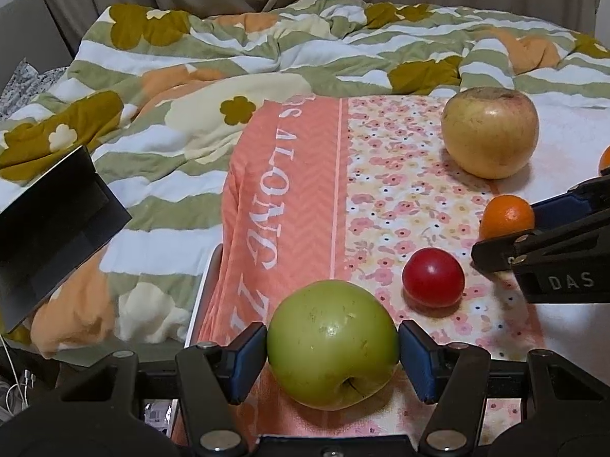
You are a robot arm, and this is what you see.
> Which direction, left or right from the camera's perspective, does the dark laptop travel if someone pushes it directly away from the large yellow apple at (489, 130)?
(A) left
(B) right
A
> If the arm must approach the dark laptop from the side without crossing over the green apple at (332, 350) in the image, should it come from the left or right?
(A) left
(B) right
A
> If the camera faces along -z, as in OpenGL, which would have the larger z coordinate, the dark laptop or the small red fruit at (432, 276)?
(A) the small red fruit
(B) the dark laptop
A
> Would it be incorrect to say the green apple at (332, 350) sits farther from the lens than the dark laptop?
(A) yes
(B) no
A
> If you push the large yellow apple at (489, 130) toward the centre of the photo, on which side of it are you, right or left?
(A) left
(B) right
B
